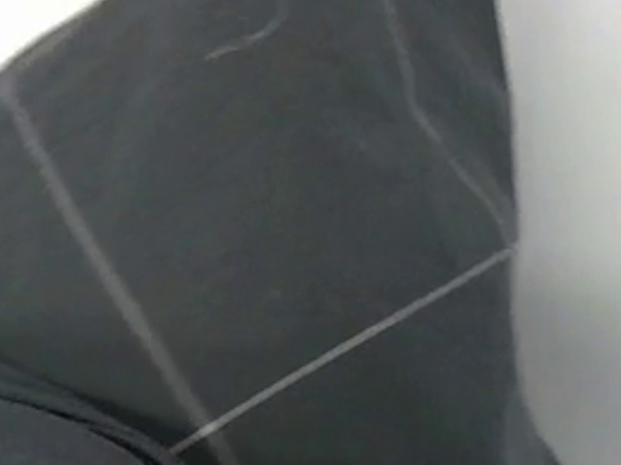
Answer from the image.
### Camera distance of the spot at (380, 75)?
Roughly 8 inches.

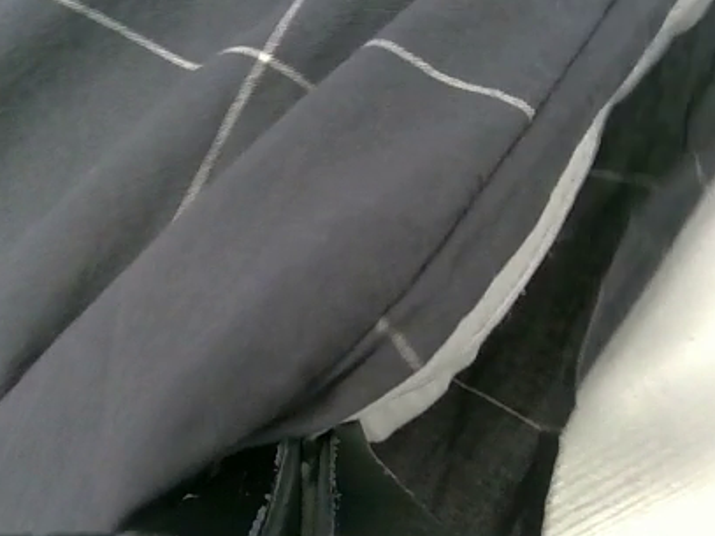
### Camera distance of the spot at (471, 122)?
Roughly 5 inches.

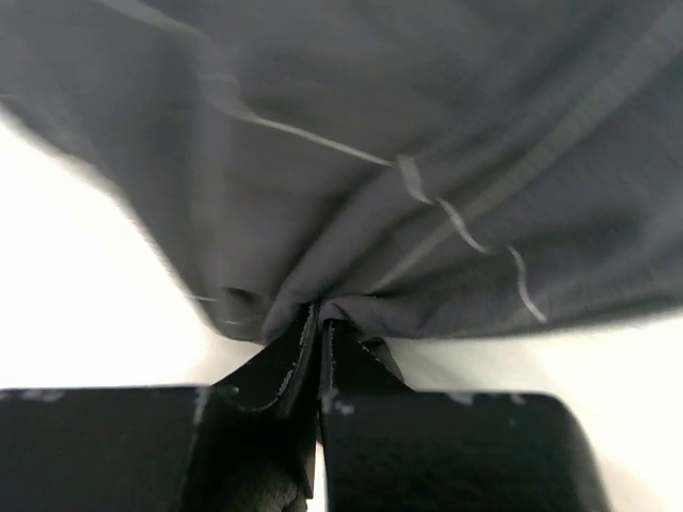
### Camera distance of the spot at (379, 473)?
Roughly 1 inch.

